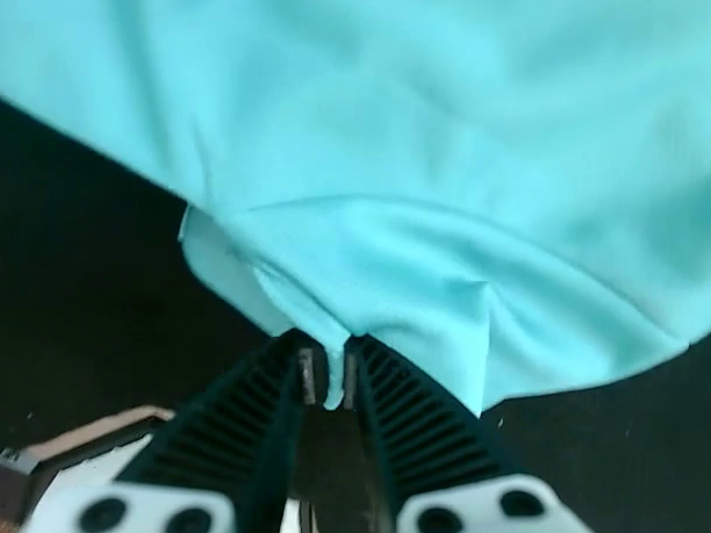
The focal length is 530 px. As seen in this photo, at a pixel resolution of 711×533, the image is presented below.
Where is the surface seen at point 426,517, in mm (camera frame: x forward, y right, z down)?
(75, 10, 35)

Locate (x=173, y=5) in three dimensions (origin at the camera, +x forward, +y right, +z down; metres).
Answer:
(0.125, -0.043, -0.062)

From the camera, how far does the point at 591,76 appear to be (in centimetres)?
13.1

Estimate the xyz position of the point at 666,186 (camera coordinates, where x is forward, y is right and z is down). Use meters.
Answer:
(0.140, 0.082, -0.021)

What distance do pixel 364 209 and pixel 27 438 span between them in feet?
0.564

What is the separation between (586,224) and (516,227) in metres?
0.019

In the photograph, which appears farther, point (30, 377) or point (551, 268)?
point (30, 377)

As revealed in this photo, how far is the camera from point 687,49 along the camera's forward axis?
12.8 centimetres

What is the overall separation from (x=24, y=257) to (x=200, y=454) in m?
0.122

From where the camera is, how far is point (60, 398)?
0.199m

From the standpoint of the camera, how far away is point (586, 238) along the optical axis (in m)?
0.145

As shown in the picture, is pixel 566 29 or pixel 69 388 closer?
pixel 566 29

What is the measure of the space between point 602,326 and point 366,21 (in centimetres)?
10.5

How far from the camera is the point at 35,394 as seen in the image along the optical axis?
0.199m

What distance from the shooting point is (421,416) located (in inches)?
3.86

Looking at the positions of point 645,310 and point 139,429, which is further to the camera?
point 139,429

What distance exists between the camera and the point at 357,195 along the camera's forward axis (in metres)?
0.139

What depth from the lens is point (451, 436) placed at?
0.302 feet

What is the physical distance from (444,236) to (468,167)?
1.9 cm

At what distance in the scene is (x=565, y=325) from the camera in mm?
153
